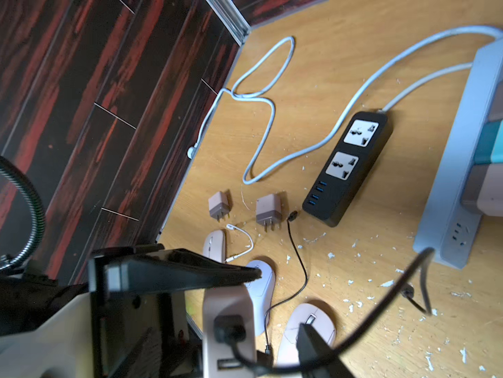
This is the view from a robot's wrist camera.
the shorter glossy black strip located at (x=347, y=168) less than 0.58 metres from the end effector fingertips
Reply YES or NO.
YES

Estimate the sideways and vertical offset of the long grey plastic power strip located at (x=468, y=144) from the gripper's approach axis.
0.243 metres to the right, 0.035 metres up

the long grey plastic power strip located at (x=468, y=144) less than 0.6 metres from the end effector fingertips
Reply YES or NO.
YES

